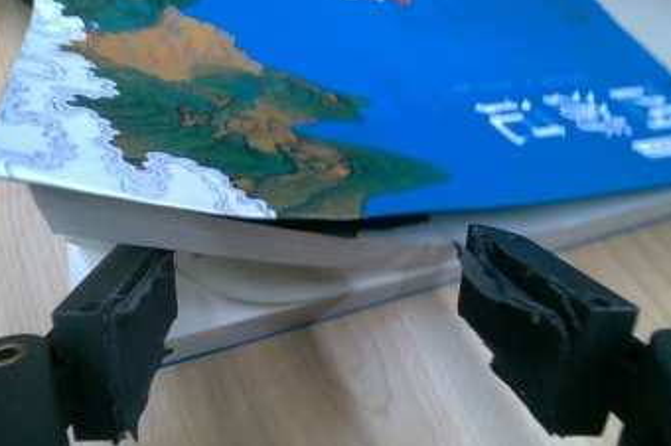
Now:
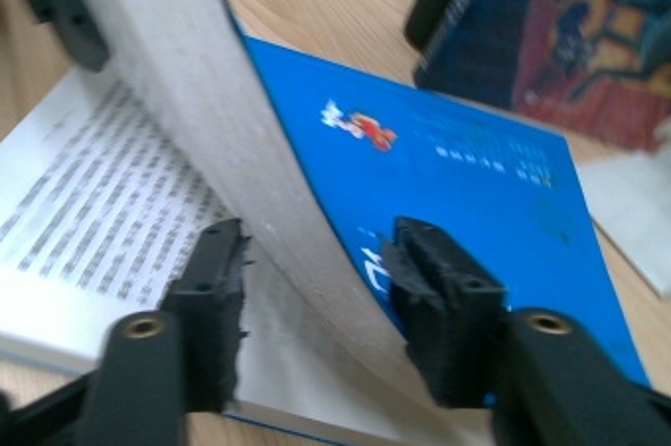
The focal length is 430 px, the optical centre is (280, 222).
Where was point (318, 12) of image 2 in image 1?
out of view
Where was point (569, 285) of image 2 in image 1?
[586, 49]
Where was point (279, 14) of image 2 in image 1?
out of view
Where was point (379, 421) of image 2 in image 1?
hidden
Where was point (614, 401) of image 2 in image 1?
on the gripper
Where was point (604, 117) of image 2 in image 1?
out of view
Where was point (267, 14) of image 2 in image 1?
out of view
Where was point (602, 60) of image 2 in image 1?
out of view
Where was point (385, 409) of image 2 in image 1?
hidden
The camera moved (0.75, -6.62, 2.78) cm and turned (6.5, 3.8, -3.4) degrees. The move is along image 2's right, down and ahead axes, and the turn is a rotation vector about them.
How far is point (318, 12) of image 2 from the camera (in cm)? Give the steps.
Match in image 1: out of view, so can't triangulate
Depth by eye: about 30.3 cm
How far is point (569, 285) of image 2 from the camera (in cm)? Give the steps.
Match in image 1: (586, 49)
Lens distortion: small
With the camera's turn undone = (586, 49) rotated by (-6.5, -3.8, 3.4) degrees = (543, 125)
Shift in y = 125 - 285 = -160 px
Pixels from centre = 125 - 222 = -97 px
Depth = (focal length * move down - pixels from centre * move ahead) / shift = (430 * (-6.62) - (-97) * 2.78) / (-160) = (-2846.6 - (-269.66)) / (-160) = -2576.94 / (-160) = 16.1 cm
